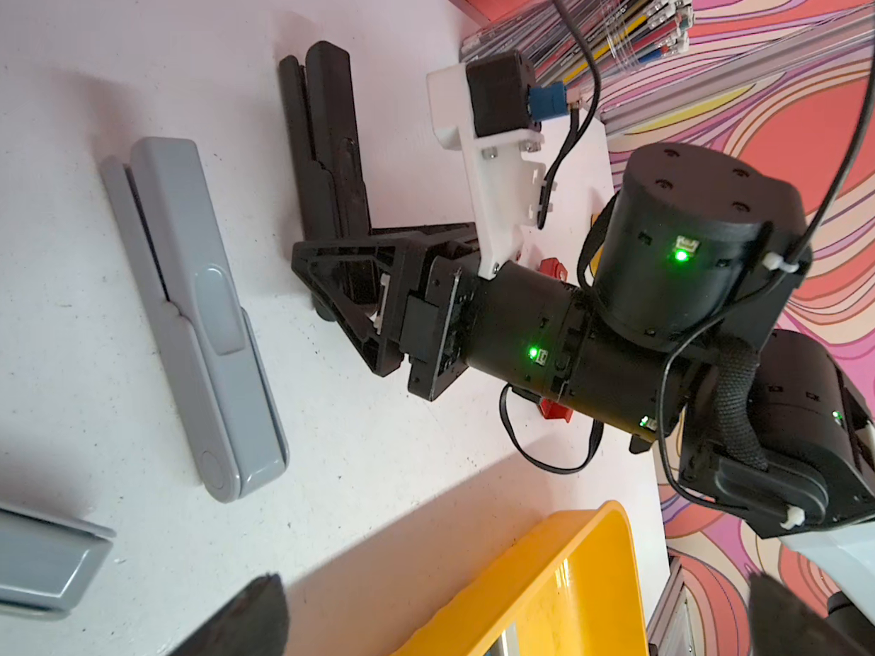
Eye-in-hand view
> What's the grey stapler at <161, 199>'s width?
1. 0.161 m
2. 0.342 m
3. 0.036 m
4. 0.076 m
3. 0.036 m
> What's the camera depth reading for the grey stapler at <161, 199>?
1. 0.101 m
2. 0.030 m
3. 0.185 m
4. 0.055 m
3. 0.185 m
